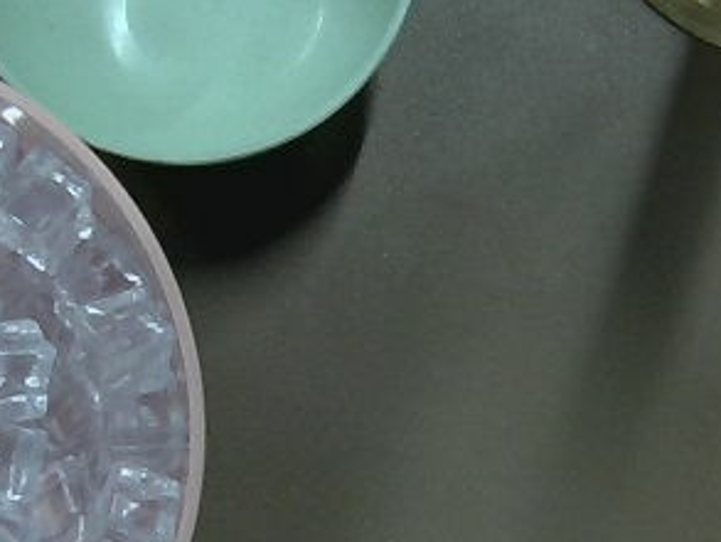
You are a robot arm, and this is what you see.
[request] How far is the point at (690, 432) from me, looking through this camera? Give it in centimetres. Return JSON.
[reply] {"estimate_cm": 36.7}
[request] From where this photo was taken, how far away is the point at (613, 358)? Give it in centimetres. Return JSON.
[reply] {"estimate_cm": 37.0}
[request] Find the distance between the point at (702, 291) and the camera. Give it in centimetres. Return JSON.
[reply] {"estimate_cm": 37.4}
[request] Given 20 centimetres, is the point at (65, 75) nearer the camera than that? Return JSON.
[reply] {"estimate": false}
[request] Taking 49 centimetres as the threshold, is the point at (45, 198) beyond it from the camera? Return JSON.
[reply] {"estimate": false}
